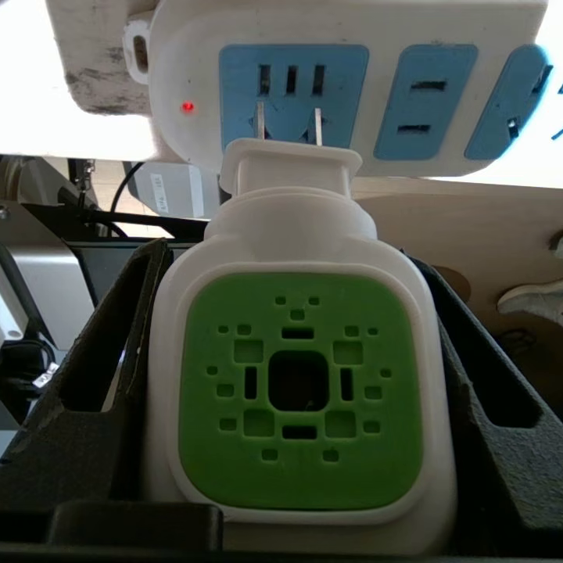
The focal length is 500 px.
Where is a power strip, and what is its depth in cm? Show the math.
Pixel: (182, 48)
Edge pixels: (148, 88), (546, 88)
Span in pixels = 546 - 148 = 398 px
Physical span ~ 11.2 cm
Distance = focal length * physical span / span in pixels = 500 * 11.2 / 398 = 14.1 cm
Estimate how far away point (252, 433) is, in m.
0.081
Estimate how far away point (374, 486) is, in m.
0.077
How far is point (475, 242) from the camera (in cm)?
148.6
